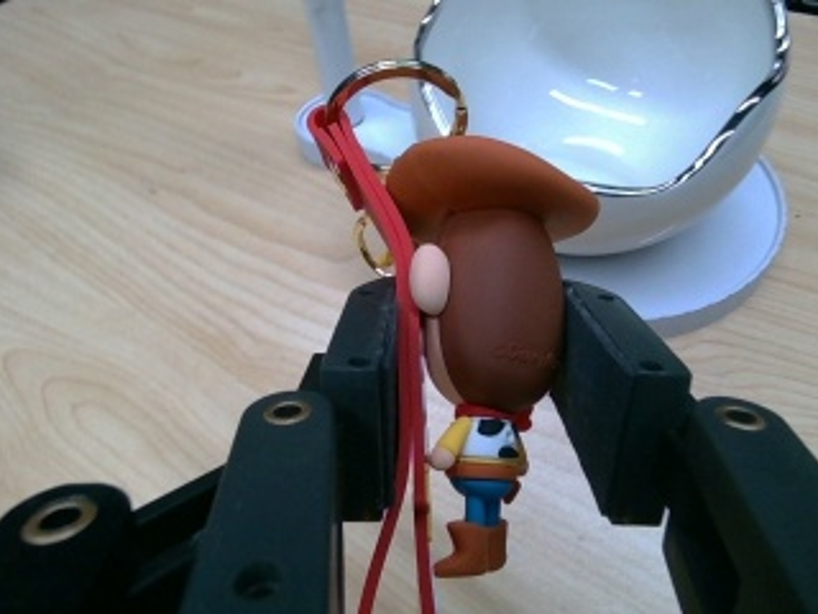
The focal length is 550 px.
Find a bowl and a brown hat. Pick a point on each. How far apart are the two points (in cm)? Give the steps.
Bowl: pixel (627, 85), depth ≈ 25.8 cm
Brown hat: pixel (458, 172), depth ≈ 9.0 cm
Gap in the image plane ≈ 12.0 cm
Depth gap = 25.8 − 9.0 = 16.8 cm
Total distance = √(gap in the image plane² + depth gap²) = √(12.0² + 16.8²) = 20.6 cm
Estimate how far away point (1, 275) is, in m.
0.28
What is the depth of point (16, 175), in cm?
32.6
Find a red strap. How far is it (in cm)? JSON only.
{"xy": [394, 234], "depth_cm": 9.7}
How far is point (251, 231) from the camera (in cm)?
28.1
